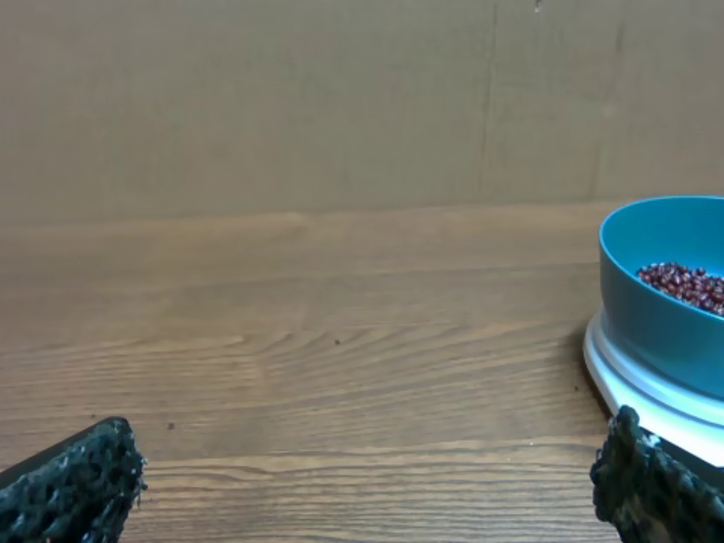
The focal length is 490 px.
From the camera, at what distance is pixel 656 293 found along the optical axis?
249 millimetres

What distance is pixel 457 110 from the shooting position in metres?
0.56

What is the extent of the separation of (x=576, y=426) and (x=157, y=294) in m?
0.37

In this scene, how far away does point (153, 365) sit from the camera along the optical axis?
1.226 ft

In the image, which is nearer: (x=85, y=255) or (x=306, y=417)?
(x=306, y=417)

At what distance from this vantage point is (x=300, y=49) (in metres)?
0.53

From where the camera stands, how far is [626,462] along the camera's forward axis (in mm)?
90

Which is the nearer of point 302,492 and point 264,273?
point 302,492

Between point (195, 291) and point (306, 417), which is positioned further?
point (195, 291)

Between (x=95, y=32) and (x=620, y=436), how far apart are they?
2.007 feet

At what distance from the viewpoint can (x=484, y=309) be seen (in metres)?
0.42

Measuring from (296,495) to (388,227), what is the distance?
1.136ft

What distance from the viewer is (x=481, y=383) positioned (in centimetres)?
34.0

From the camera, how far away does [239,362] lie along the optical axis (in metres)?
0.37

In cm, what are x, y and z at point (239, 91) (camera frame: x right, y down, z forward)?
(-13.7, -20.2, 55.2)

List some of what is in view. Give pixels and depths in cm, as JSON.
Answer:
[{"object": "brown cardboard wall", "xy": [346, 104], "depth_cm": 56.0}, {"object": "scale", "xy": [679, 395], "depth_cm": 27.1}]

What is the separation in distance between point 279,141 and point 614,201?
1.373 ft

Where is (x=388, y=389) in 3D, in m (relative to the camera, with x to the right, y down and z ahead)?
(0.018, 0.082, 0.339)
